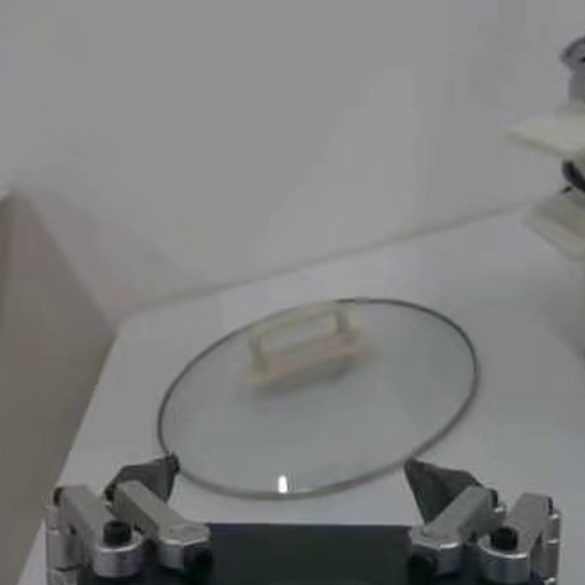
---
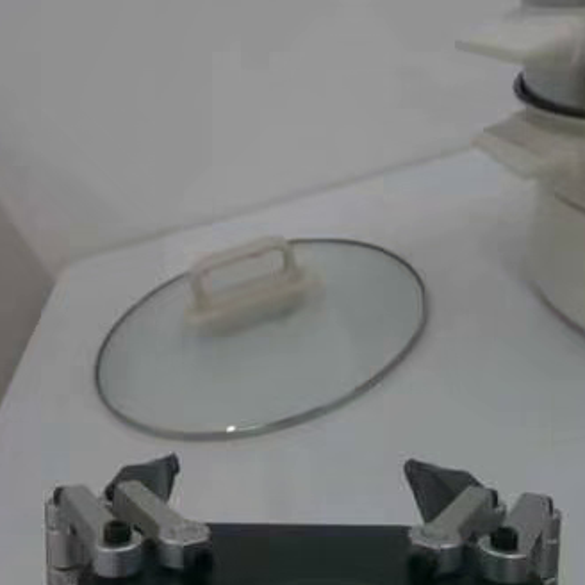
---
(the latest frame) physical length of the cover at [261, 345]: 27.7 centimeters.
